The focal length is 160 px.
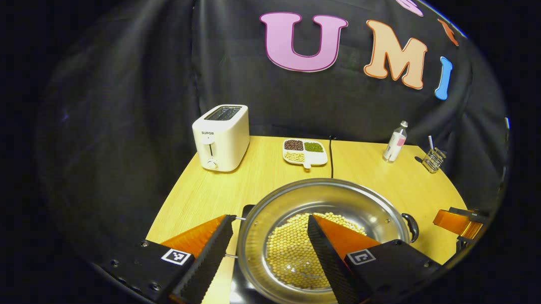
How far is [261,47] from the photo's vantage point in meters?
0.469

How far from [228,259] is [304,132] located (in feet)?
1.978

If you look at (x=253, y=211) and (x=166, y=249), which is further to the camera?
(x=253, y=211)

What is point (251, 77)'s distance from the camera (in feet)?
1.819

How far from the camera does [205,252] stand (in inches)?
3.01

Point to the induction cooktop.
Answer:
[246,297]

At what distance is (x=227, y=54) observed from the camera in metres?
0.481

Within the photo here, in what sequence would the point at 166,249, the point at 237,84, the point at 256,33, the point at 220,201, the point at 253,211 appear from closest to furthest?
the point at 166,249, the point at 253,211, the point at 220,201, the point at 256,33, the point at 237,84

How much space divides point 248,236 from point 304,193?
0.121m

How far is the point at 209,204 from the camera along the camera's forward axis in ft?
1.133

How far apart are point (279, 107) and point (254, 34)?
1.154 feet

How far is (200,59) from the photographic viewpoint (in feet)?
1.566

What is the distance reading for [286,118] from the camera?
2.137 feet

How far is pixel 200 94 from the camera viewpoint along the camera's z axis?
580 millimetres

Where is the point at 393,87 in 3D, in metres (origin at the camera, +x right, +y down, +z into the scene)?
(0.503, -0.300, 0.461)

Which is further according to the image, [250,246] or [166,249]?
[250,246]

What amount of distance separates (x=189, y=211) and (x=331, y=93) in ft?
2.105

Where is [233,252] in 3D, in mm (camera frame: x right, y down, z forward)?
(-68, 207, 233)
